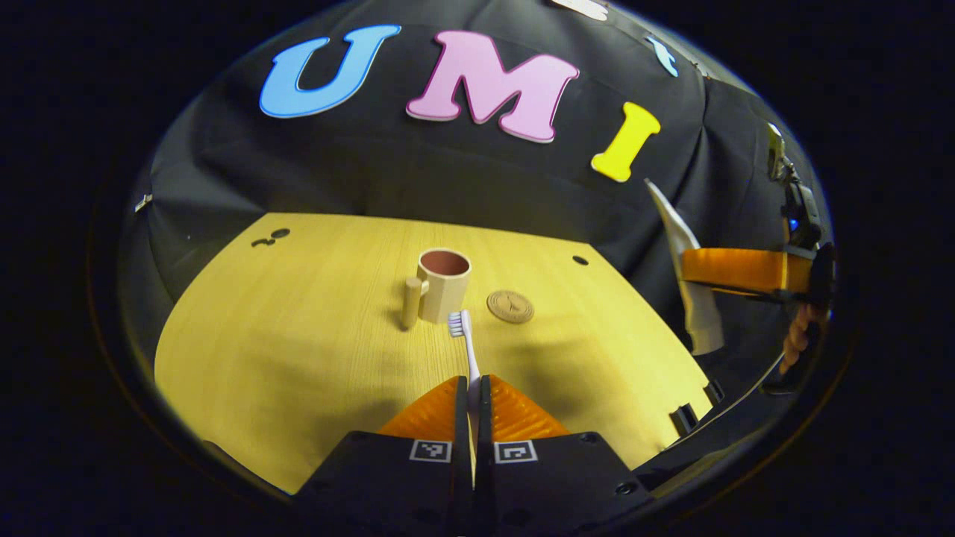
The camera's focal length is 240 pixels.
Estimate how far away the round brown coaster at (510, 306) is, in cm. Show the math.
Physical span ≈ 8.9 cm
Edges: (486, 299), (533, 314)
Span in the image = √((533 − 486)² + (314 − 299)²) = 49 px
Depth = focal length × physical span ÷ span in the image = 240 × 8.9 ÷ 49 = 43.6 cm
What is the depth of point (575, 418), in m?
0.240
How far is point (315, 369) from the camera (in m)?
0.218
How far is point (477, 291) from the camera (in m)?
0.429
